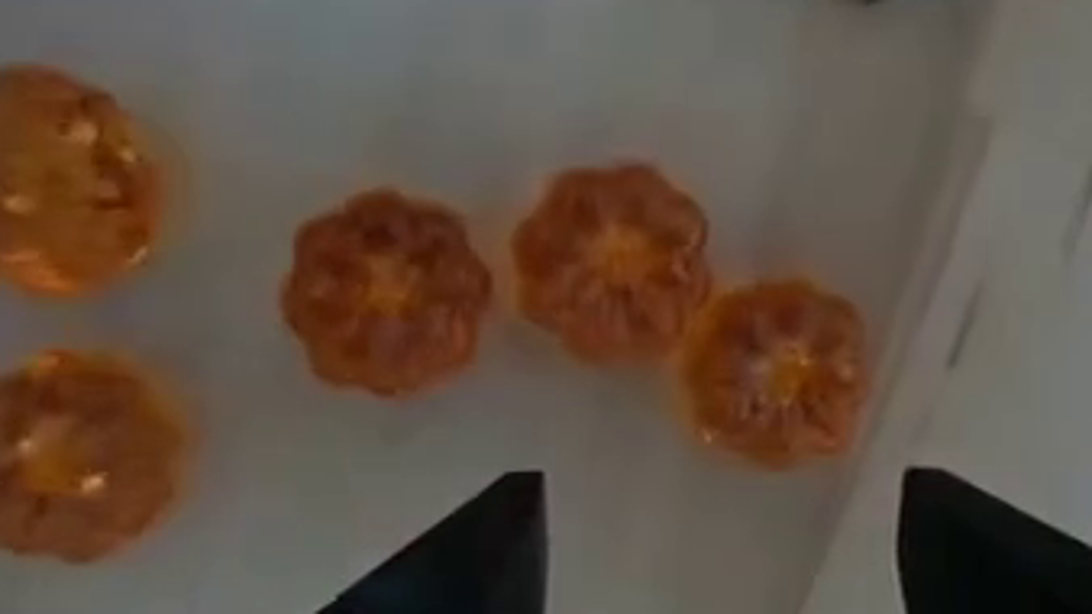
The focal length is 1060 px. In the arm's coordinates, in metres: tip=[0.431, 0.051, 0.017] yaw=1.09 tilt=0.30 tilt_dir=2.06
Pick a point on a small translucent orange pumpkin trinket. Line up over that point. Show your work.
Small translucent orange pumpkin trinket: at (389, 285)
Spot straight below the gripper: (658, 462)
Error right in the picture ~ -0.032 m
Error up in the picture ~ 0.023 m
Picture right, in the arm's axes = (cos(yaw), sin(yaw)) = (cos(1.09), sin(1.09)) = (0.462, 0.887)
Picture up, in the arm's axes = (-sin(yaw), cos(yaw)) = (-0.887, 0.462)
Move = error right * picture right + error up * picture up = -0.032 * (0.462, 0.887) + 0.023 * (-0.887, 0.462) = (-0.035, -0.018) m
New position = tip + move = (0.431, 0.051) + (-0.035, -0.018) = (0.396, 0.033) m
Length of the move = sqrt((-0.035)**2 + (-0.018)**2) = 0.039 m
Lined up before moving (within 0.02 m)? 0.039 >= 0.02, so no
